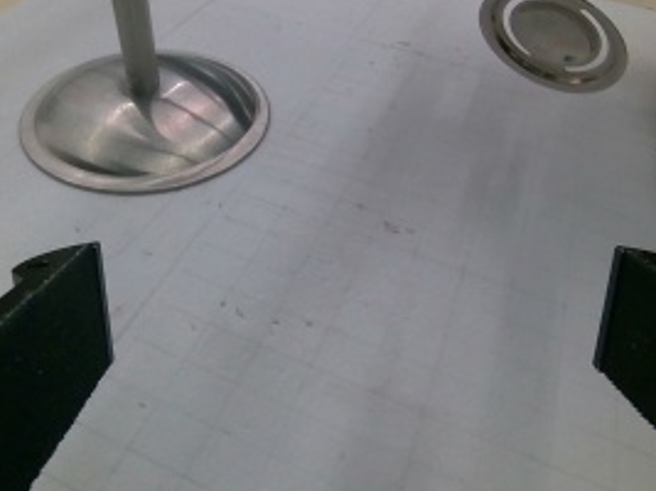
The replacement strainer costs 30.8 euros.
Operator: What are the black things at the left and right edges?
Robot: The gripper's jaws
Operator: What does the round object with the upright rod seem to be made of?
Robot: It seems to be made of shiny metal.
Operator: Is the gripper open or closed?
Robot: The gripper is open.
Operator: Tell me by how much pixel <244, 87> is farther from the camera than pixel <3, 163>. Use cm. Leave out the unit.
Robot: 6.4
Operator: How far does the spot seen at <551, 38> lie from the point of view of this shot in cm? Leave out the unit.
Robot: 26.2
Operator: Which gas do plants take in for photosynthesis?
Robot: Plants take in carbon dioxide for photosynthesis.
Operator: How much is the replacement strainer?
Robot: The replacement strainer costs 30.8 euros.
